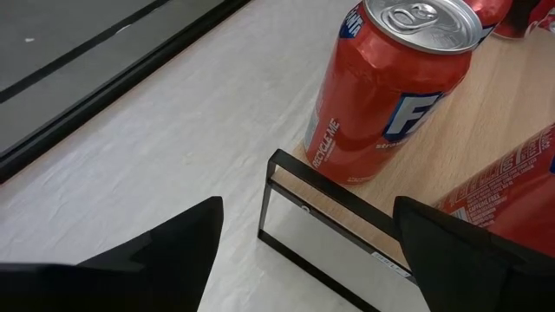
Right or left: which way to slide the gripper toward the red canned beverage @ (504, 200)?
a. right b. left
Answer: a
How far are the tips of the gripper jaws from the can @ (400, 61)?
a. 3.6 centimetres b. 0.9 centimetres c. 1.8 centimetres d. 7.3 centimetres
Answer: d
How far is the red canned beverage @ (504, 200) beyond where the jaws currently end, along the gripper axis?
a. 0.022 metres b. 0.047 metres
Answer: a
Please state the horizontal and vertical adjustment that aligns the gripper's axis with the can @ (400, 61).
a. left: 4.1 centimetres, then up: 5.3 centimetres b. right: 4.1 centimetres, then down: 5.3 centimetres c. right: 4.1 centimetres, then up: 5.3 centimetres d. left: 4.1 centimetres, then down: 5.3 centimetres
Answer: c
